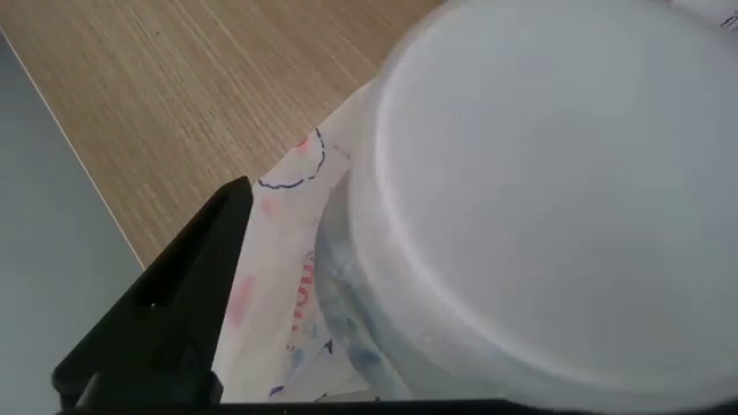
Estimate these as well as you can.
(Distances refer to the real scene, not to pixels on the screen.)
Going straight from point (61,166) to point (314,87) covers 15.0 centimetres.
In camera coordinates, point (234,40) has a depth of 24.1 centimetres.
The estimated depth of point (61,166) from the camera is 21.2 centimetres.
